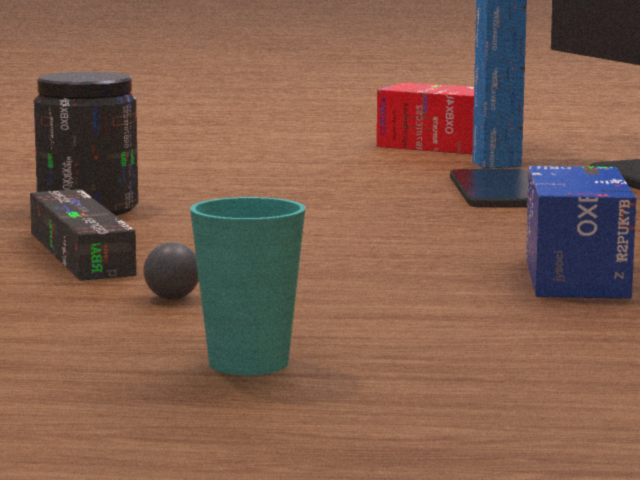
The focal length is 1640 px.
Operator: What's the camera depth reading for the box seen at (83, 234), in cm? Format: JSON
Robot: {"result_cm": 118.9}
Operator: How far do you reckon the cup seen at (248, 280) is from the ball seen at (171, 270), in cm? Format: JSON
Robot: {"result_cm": 18.4}
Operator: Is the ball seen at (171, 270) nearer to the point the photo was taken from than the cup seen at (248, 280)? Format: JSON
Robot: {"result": false}
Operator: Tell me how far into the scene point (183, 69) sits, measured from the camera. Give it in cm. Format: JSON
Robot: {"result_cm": 258.2}
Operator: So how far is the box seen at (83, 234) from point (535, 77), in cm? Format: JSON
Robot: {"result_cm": 141.5}
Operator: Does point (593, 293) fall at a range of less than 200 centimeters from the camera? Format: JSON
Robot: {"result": true}
